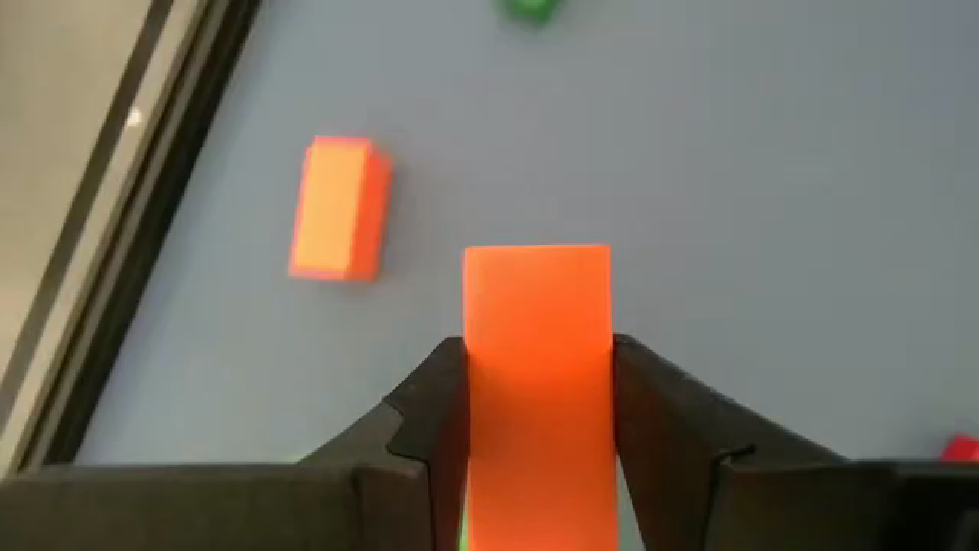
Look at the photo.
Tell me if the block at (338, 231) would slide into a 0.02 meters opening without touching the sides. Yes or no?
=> No
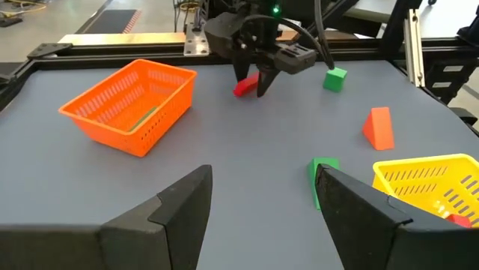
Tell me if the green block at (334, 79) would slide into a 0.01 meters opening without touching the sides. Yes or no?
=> No
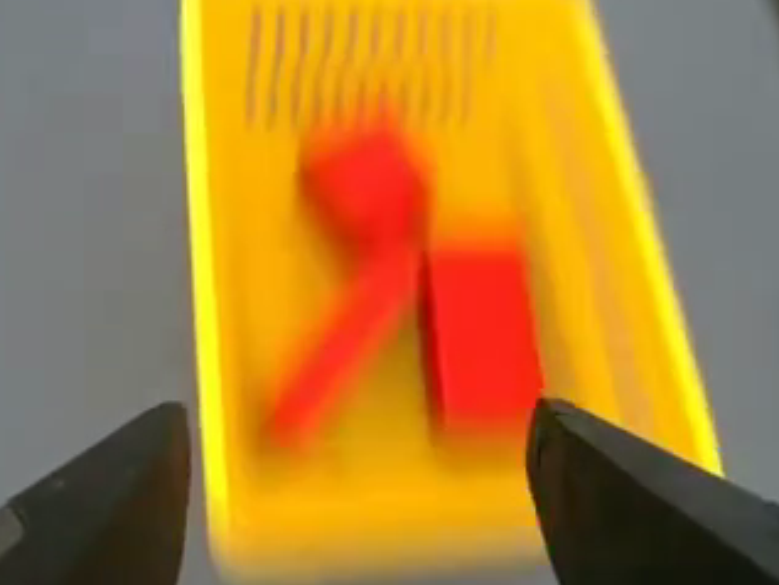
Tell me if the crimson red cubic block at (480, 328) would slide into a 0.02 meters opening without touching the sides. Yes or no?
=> No
